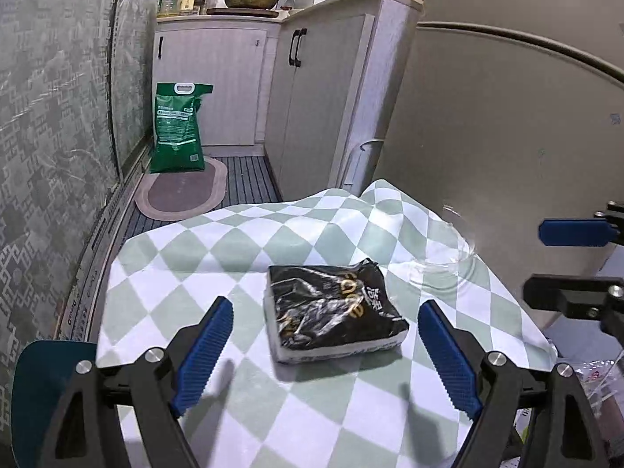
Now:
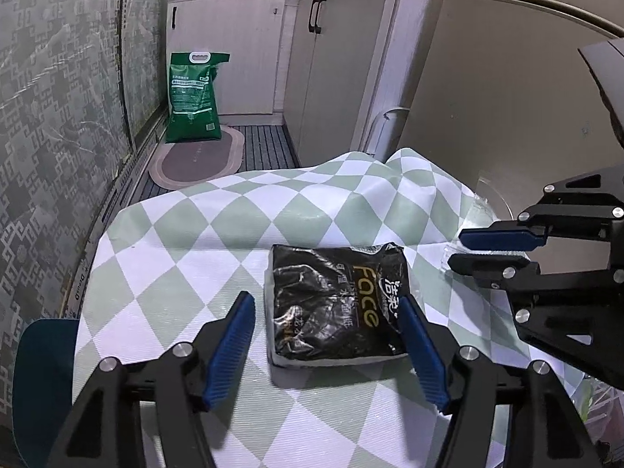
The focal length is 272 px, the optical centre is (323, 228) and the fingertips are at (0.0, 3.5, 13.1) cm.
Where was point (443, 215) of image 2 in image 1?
[411, 237]
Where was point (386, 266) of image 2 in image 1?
[364, 275]
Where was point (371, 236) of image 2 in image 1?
[346, 258]
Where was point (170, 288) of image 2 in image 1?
[178, 303]
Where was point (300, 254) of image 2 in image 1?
[292, 270]
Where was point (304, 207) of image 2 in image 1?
[288, 236]
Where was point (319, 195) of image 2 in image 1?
[301, 225]
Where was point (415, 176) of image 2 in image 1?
[385, 205]
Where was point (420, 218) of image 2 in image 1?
[390, 241]
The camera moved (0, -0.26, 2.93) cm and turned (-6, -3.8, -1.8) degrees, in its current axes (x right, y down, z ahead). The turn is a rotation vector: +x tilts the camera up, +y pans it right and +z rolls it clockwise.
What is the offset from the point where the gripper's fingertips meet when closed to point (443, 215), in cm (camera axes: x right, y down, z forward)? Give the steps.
Same point in image 1: (411, 237)
Lens distortion: too large to triangulate
Depth by eye ≈ 18.8 cm
Right of the camera ≈ 9.0 cm
Down from the camera ≈ -1.0 cm
From the fingertips = (right, down, depth) - fingertips = (9.0, -1.0, 18.8) - (0.0, 3.5, 13.1) = (9.0, -4.5, 5.7) cm
Is that point where the fingertips would close? no
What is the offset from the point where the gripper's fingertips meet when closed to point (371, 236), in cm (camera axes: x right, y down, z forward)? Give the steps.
Same point in image 1: (346, 258)
Lens distortion: small
Without the rotation = (346, 258) rotated by (6, 3.8, 1.8) degrees = (364, 231)
Shift in x = 364 - 371 = -7 px, too small to triangulate
Depth by eye ≈ 16.9 cm
Right of the camera = (x - centre x) * depth / focal length = (371 - 323) * 16.9 / 272 = 3.0 cm
Down from the camera = (y - centre y) * depth / focal length = (236 - 228) * 16.9 / 272 = 0.5 cm
From the fingertips = (right, down, depth) - fingertips = (3.0, 0.5, 16.9) - (0.0, 3.5, 13.1) = (3.0, -3.0, 3.8) cm
Is that point where the fingertips would close? no
